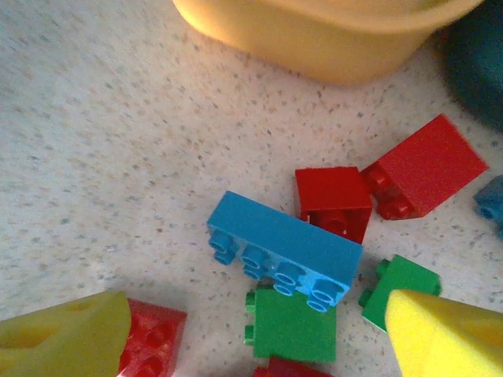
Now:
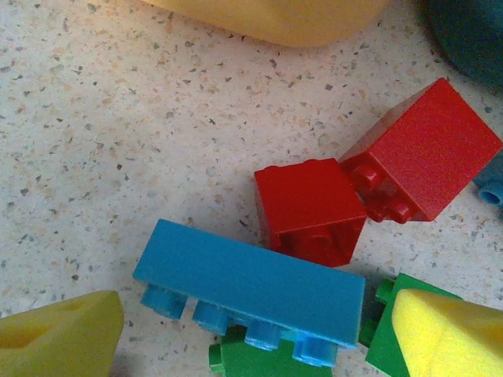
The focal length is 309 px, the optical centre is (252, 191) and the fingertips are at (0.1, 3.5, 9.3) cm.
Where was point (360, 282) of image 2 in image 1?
[360, 247]
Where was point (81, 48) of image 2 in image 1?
[185, 74]
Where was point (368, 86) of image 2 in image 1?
[391, 116]
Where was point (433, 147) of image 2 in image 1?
[429, 163]
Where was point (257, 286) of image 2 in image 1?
[287, 239]
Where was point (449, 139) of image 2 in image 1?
[443, 158]
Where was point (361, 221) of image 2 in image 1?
[368, 210]
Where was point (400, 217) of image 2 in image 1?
[399, 212]
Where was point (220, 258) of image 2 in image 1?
[264, 219]
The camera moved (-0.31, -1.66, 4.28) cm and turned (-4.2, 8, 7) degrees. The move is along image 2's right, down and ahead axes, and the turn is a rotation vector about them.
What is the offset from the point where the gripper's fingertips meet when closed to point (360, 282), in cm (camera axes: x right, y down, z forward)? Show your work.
Match in image 1: (360, 247)
Lens distortion: small
Corrected for the turn = (360, 247) rotated by (4.2, -8, -7) degrees = (317, 212)
Parallax in y = 212 - 282 = -70 px
Pixels from centre = 212 - 191 = 21 px
Depth = (focal length * move down - pixels from centre * move ahead) / parallax = (309 * (-1.66) - 21 * 4.28) / (-70) = (-512.94 - 89.88) / (-70) = -602.82 / (-70) = 8.6 cm
Right of the camera = (x - centre x) * depth / focal length = (360 - 252) * 8.6 / 309 = 3.0 cm
Down from the camera = (y - centre y) * depth / focal length = (282 - 191) * 8.6 / 309 = 2.5 cm
Offset = (right, down, depth) - fingertips = (3.0, 2.5, 8.6) - (0.1, 3.5, 9.3) = (2.9, -1.0, -0.7) cm
Between the fingers? maybe
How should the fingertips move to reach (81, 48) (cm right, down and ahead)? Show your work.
Match in image 1: (185, 74)
Lens distortion: small
Corrected for the turn = (185, 74) rotated by (4.2, -8, -7) degrees = (119, 54)
Parallax in x = 119 - 81 = 38 px
Pixels from centre = 119 - 252 = -133 px
Depth = (focal length * move right - pixels from centre * move ahead) / parallax = (309 * (-0.31) - (-133) * 4.28) / 38 = (-95.79 - (-569.24)) / 38 = 473.45 / 38 = 12.5 cm
Right of the camera ≈ -7.1 cm
Down from the camera ≈ -5.8 cm
Offset = (right, down, depth) - fingertips = (-7.1, -5.8, 12.5) - (0.1, 3.5, 9.3) = (-7.2, -9.3, 3.2) cm
Between the fingers? no
